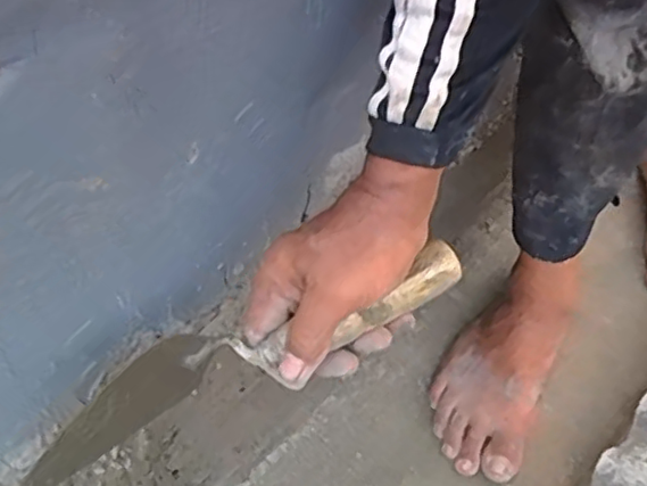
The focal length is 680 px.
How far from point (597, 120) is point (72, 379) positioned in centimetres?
45.1

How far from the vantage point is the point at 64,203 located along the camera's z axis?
351 millimetres

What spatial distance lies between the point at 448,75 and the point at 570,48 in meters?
0.204

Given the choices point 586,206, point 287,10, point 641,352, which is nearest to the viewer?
point 287,10

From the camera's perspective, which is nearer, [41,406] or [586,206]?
[41,406]

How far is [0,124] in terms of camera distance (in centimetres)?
29.1

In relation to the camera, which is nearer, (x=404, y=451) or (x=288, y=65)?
(x=288, y=65)

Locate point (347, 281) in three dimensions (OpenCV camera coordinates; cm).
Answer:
(1.3, 2.2, 37.8)

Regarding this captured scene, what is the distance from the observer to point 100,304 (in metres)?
0.430

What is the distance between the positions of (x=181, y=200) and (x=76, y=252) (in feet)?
0.249

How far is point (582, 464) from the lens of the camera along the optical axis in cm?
68.3

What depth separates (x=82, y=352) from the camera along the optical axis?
44.2 cm

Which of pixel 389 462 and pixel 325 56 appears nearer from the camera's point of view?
pixel 325 56

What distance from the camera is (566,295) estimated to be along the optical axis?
70.5 centimetres

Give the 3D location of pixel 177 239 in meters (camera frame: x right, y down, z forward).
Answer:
(-0.097, -0.002, 0.451)

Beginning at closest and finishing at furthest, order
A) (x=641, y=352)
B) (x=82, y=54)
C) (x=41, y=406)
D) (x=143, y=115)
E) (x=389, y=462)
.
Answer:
1. (x=82, y=54)
2. (x=143, y=115)
3. (x=41, y=406)
4. (x=389, y=462)
5. (x=641, y=352)

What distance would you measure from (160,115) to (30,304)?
132 millimetres

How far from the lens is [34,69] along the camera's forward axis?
0.939 ft

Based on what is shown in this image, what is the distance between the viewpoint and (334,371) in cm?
42.4

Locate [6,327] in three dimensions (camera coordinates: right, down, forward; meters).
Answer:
(-0.179, 0.048, 0.379)

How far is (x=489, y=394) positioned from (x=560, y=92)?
311 mm

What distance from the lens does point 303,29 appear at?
423 millimetres

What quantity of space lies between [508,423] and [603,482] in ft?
0.392
